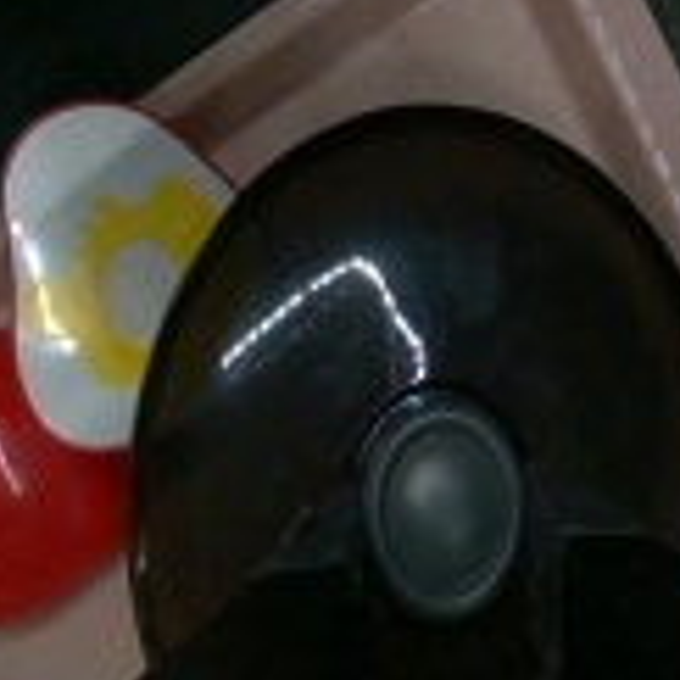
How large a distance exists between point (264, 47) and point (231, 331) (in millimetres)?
67

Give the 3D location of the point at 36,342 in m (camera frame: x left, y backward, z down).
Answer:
(0.061, -0.182, 0.001)

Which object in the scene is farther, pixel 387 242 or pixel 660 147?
pixel 660 147

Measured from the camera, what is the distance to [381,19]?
0.206 metres

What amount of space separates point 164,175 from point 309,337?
5.2cm

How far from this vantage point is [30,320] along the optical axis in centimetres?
18.2

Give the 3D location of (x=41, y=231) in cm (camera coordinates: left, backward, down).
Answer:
(6.0, -18.2, -1.6)

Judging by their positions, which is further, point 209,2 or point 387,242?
point 209,2

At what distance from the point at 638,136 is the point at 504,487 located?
0.090m

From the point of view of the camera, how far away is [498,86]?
0.204m

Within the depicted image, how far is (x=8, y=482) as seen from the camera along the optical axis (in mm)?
202

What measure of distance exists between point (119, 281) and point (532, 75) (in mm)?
98

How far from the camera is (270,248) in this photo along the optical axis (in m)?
0.154

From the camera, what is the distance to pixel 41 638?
0.736ft

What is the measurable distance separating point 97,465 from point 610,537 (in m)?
0.129

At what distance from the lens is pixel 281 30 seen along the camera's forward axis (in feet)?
0.659

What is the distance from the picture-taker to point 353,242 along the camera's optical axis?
15.2 centimetres

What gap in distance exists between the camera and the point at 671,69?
0.619ft

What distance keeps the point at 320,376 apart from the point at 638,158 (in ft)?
0.283

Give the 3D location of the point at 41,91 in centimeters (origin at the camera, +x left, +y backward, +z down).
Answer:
(7.4, -22.9, -4.6)
